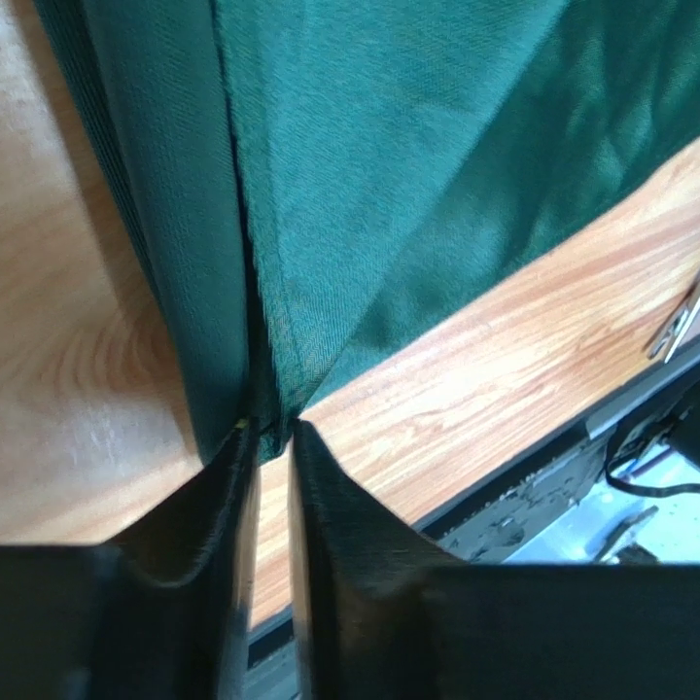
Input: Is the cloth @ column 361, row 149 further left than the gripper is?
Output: No.
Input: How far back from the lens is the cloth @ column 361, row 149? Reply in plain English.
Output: That's 0.126 meters.
